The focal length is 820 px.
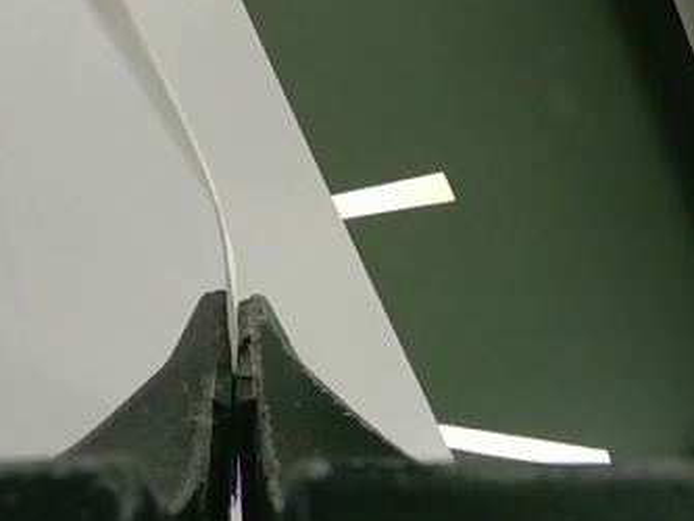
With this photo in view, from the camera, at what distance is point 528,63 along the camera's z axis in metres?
1.338

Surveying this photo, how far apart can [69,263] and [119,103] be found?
16.4 cm

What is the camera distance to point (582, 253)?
1.390 metres

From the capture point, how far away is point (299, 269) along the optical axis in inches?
34.60

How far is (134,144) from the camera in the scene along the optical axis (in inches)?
30.40

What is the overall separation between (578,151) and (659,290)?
30.2 cm

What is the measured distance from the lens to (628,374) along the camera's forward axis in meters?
1.441

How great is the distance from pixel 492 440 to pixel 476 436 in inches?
1.32

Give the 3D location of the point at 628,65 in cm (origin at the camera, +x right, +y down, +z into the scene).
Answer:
(49.3, -34.6, 149.2)

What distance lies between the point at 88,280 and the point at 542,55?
907 millimetres

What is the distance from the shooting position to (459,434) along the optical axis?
120.0 centimetres

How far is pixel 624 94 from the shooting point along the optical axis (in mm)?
1479

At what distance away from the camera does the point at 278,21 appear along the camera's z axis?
104.8cm

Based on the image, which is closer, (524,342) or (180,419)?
(180,419)

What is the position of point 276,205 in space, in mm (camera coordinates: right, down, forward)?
(-77, -59, 867)

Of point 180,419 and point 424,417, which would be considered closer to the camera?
point 180,419

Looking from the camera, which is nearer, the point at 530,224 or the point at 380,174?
the point at 380,174

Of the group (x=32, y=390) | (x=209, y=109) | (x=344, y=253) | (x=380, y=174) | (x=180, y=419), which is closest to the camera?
(x=180, y=419)

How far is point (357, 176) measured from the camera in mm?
1116

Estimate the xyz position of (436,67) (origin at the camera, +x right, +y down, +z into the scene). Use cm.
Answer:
(13.0, -28.5, 121.6)

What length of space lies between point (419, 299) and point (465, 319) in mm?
92

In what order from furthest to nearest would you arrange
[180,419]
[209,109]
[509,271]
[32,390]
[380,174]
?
[509,271] > [380,174] > [209,109] > [32,390] > [180,419]

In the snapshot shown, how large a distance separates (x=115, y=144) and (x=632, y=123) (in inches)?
40.62
